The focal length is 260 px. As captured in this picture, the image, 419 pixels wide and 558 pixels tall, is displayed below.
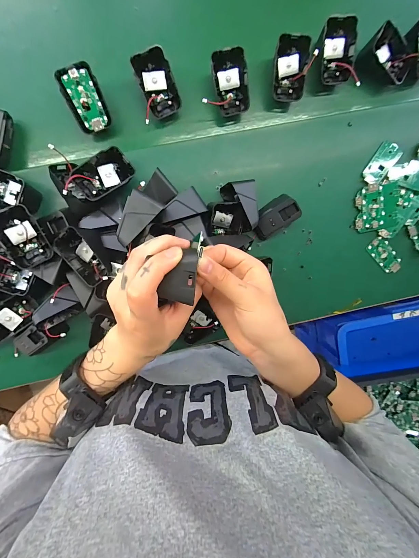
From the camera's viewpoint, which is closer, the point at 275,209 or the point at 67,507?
the point at 67,507

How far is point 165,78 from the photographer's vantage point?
1.081 ft

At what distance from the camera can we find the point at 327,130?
1.219 feet

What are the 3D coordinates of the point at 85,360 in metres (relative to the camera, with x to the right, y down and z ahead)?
(-0.140, 0.092, 0.287)

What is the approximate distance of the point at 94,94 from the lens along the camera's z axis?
0.317 metres

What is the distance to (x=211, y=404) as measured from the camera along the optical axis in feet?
0.831

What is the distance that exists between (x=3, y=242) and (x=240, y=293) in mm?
284

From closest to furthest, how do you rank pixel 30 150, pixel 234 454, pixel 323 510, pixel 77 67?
pixel 323 510, pixel 234 454, pixel 77 67, pixel 30 150

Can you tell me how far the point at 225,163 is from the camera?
14.49 inches

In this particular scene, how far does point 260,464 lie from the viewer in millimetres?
198

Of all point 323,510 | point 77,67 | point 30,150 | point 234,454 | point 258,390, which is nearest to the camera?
point 323,510

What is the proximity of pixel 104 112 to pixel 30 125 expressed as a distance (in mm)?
111

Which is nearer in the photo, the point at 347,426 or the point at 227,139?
the point at 347,426

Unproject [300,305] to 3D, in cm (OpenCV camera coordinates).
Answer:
(14.8, 4.3, 41.3)

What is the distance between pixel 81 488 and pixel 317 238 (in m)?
0.403

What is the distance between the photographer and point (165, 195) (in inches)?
12.76

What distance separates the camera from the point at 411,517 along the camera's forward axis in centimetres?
18.2

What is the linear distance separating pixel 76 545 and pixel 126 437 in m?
0.066

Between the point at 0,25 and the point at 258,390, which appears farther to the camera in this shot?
the point at 0,25

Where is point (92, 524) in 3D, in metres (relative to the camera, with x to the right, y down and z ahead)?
(-0.079, 0.166, 0.173)

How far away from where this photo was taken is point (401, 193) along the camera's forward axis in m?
0.382

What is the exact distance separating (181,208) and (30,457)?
0.323m

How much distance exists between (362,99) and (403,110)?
0.196ft
